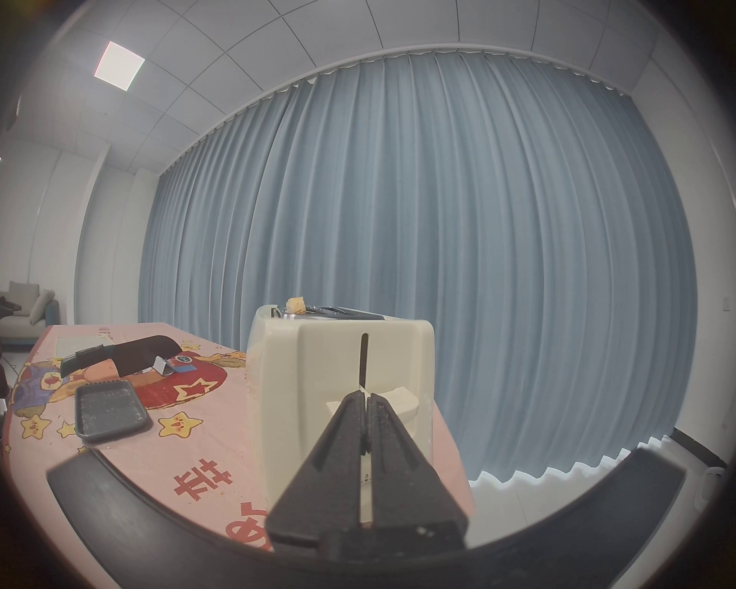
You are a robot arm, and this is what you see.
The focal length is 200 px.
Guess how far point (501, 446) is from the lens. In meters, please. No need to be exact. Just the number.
0.73
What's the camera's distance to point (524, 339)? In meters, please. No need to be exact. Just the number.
0.74
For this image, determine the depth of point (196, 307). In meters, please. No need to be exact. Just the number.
1.37
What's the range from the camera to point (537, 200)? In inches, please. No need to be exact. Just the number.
28
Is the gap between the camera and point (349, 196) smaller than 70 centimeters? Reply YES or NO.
NO
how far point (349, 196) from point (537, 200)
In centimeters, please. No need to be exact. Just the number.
96
